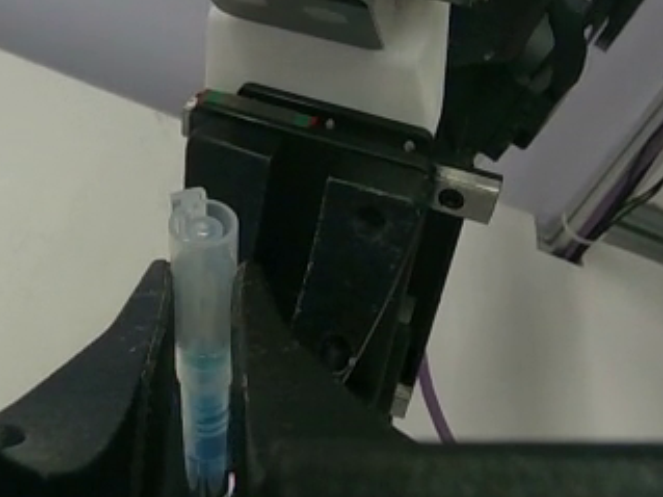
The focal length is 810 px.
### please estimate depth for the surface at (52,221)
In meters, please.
0.619 m

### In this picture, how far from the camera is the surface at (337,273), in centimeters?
18.6 cm

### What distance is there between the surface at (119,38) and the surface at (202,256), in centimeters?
70.1 cm

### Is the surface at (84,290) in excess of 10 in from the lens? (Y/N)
Y

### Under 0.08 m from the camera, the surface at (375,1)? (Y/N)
N

